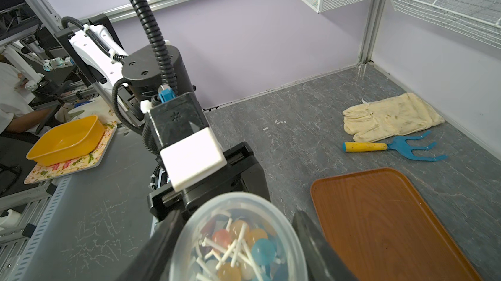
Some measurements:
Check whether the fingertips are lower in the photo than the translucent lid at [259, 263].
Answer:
No
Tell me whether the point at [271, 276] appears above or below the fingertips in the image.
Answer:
Below
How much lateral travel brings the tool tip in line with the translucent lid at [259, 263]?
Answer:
Right 1.0 centimetres
